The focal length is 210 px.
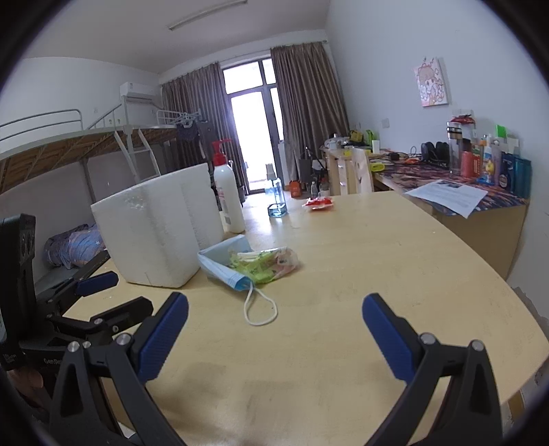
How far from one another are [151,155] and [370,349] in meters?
2.421

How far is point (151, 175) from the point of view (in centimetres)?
317.5

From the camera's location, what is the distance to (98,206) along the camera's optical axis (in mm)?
257

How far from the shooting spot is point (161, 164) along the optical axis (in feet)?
11.308

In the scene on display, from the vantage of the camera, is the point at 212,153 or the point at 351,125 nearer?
the point at 351,125

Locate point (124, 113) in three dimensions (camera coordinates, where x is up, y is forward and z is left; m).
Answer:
(1.250, 1.483, 1.556)

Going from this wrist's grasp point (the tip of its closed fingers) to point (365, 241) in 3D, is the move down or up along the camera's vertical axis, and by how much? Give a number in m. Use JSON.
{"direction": "up", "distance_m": 0.025}

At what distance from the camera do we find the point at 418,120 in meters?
1.071

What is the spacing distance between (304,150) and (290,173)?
1.655ft

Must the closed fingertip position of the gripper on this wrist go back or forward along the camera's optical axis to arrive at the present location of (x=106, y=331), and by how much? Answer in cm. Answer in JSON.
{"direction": "back", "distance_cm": 3.7}

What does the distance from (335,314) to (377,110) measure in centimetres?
233.4

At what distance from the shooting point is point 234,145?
359.8cm

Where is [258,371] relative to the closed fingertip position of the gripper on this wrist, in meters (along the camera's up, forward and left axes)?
(-0.085, 0.027, 0.015)

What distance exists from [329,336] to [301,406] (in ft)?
0.251

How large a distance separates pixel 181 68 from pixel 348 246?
4.684 m

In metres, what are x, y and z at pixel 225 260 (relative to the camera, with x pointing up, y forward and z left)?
(-0.042, 0.320, 0.077)

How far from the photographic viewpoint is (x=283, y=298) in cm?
24.3

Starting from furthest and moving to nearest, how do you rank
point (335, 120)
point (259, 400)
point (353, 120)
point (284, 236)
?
point (335, 120)
point (353, 120)
point (284, 236)
point (259, 400)

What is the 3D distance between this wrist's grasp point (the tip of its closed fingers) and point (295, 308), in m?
0.109

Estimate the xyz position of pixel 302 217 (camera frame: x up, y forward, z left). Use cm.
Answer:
(3.7, 47.0, -6.2)

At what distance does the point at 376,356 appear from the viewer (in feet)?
0.475

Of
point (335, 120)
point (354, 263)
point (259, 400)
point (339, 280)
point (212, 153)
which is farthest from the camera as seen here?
point (212, 153)

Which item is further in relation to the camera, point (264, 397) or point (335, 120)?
point (335, 120)

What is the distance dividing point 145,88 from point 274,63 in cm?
239.1

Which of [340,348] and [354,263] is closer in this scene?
[340,348]

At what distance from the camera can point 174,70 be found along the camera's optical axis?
294.0cm

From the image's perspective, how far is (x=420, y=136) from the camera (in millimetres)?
1109
